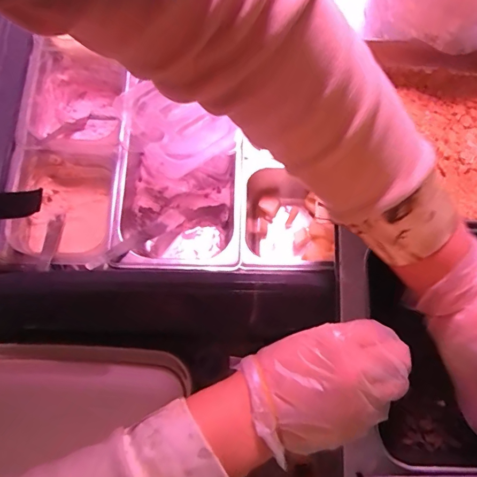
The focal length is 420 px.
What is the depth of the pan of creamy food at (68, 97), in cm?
70.5
